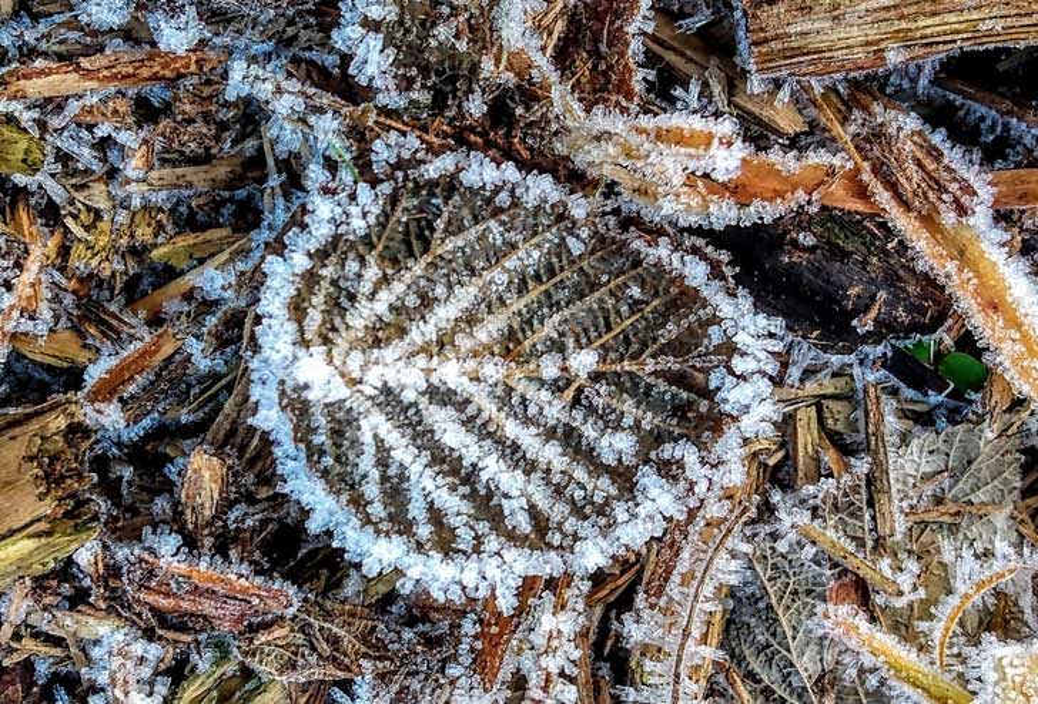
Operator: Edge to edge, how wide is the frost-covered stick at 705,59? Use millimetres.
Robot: 6 mm
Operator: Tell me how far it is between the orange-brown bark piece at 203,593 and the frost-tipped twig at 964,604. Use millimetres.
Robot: 88 mm
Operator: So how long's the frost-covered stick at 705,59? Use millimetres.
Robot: 21 mm
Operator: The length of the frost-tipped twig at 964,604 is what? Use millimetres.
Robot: 14 mm
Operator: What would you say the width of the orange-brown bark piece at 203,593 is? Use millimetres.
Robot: 6 mm
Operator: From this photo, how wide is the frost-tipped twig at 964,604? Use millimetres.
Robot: 2 mm
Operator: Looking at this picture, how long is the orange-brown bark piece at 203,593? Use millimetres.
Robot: 18 mm
